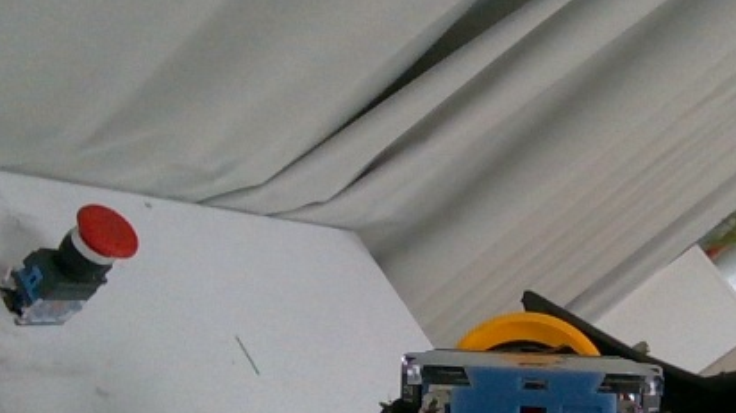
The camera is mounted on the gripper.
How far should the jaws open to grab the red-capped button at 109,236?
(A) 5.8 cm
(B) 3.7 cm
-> (B)
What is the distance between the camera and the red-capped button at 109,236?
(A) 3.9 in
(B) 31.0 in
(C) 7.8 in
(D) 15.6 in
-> (D)
